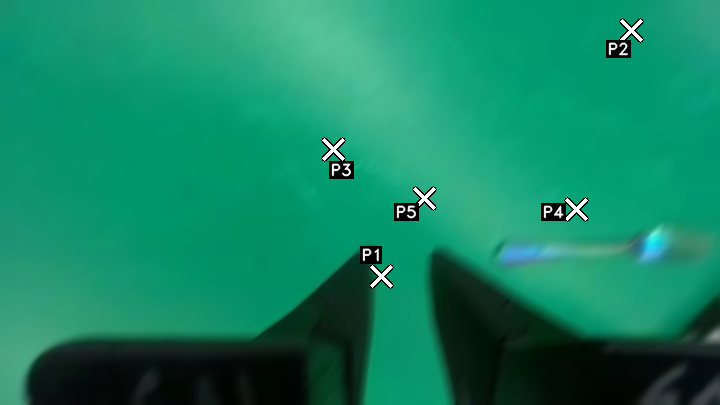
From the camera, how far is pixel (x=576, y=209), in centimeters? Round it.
31
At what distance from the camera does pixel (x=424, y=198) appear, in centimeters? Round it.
27
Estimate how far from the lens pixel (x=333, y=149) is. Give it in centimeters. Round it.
25
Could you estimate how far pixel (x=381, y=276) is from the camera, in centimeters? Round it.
28
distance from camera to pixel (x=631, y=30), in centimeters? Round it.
29
